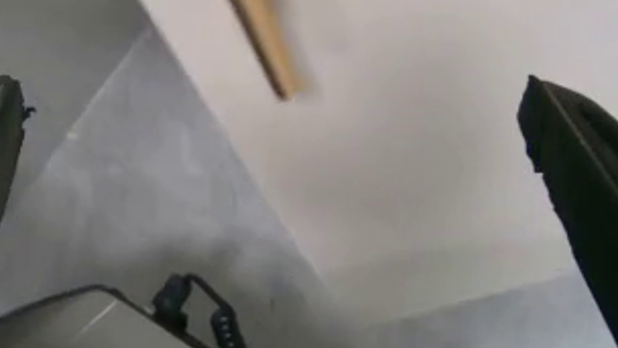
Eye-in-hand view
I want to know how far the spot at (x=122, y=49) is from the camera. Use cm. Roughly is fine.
The spot at (x=122, y=49) sits 105 centimeters from the camera.
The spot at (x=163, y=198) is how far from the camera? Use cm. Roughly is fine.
The spot at (x=163, y=198) sits 96 centimeters from the camera.
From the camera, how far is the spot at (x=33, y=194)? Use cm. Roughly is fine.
The distance from the camera to the spot at (x=33, y=194) is 102 centimeters.
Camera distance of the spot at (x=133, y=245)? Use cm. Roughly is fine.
The range from the camera to the spot at (x=133, y=245) is 94 centimeters.
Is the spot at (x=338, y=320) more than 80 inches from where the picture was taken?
no
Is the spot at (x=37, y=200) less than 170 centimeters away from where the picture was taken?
yes
